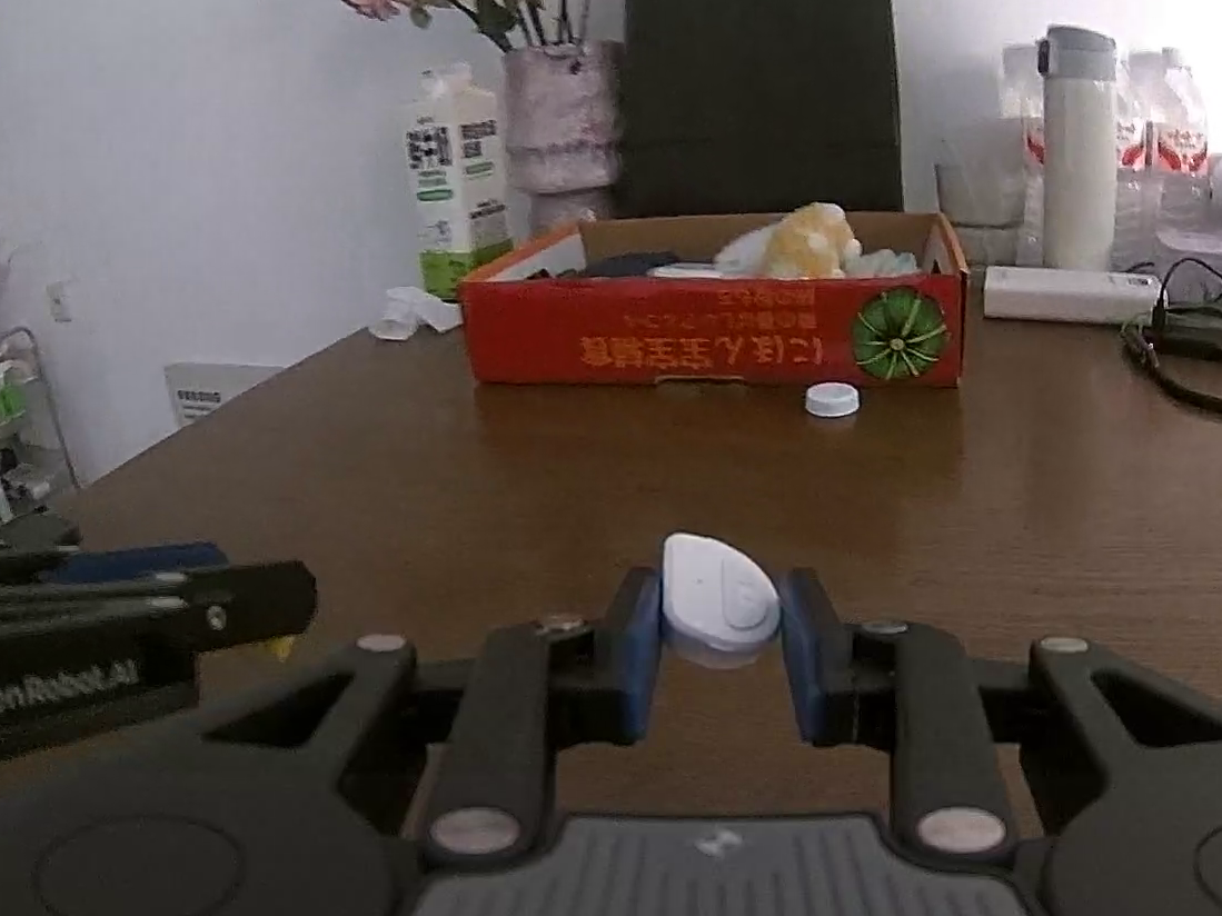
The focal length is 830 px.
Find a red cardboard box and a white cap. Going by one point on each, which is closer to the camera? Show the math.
Red cardboard box: at (530, 330), depth: about 53.0 cm
White cap: at (833, 400), depth: about 46.8 cm
Comparison: 46.8 < 53.0
Closer to the camera: white cap
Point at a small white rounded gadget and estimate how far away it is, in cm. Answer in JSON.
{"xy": [722, 607], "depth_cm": 12.4}
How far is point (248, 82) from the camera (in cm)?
99.2
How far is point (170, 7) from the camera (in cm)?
97.7
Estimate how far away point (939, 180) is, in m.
0.72
